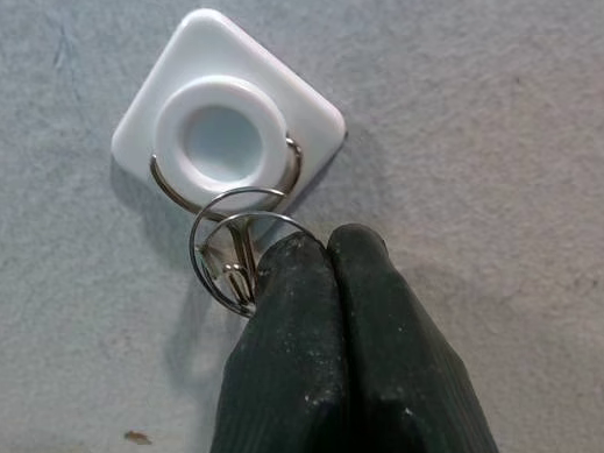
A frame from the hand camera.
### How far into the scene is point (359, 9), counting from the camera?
roughly 9.4 centimeters

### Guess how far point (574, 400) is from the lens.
roughly 13.7 centimeters

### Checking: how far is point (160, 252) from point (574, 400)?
roughly 12.5 centimeters

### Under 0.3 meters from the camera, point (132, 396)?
yep

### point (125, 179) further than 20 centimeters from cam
nope

